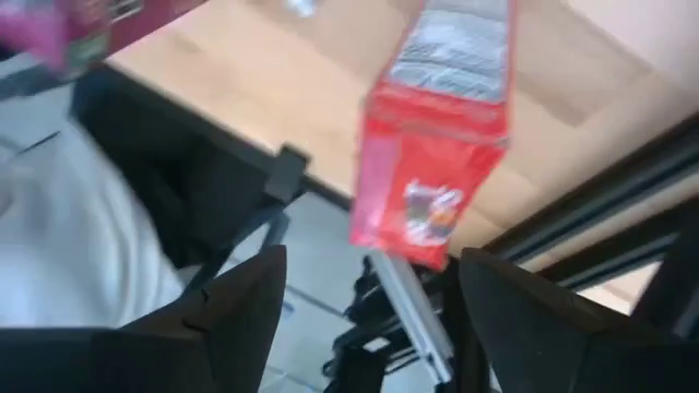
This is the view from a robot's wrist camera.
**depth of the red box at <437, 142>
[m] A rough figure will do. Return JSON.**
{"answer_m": 0.11}

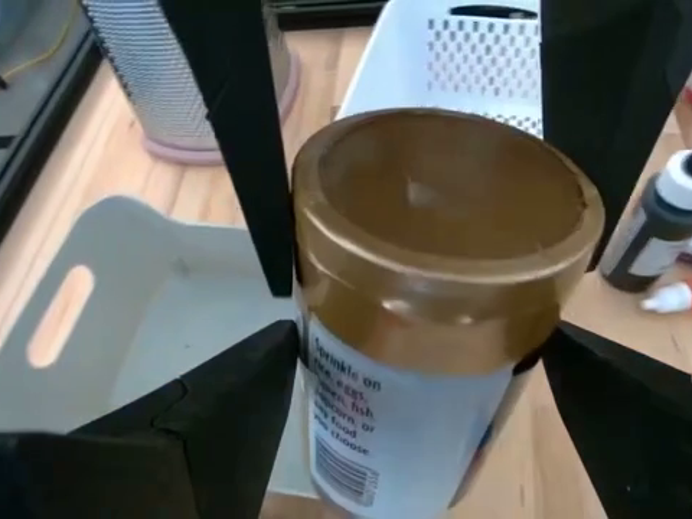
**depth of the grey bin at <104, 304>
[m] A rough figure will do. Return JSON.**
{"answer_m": 0.29}

